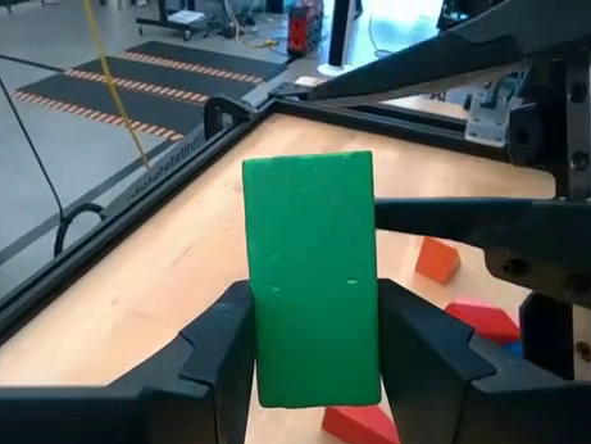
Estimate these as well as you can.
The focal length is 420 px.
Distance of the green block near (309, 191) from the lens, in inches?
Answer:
I'd estimate 3.8 in.
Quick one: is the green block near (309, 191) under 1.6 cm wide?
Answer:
Nope.
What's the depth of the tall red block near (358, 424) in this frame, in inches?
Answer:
Somewhere near 9.6 in.
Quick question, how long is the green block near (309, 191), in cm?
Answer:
I'd guess 5.9 cm.
